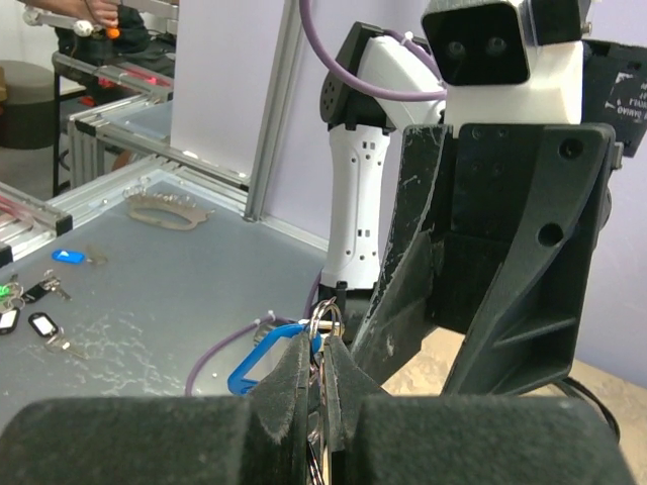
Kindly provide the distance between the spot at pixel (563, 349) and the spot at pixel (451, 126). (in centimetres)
Close to 10.6 centimetres.
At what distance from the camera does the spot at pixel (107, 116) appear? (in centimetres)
It's roughly 119.6 centimetres from the lens.
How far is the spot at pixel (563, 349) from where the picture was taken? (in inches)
Roughly 7.0 inches from the viewpoint.
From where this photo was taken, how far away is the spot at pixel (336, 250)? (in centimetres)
The camera is 53.6 centimetres from the spot at pixel (336, 250).
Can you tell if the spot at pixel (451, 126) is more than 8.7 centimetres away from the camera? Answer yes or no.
yes
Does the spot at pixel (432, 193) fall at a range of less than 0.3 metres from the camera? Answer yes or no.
yes
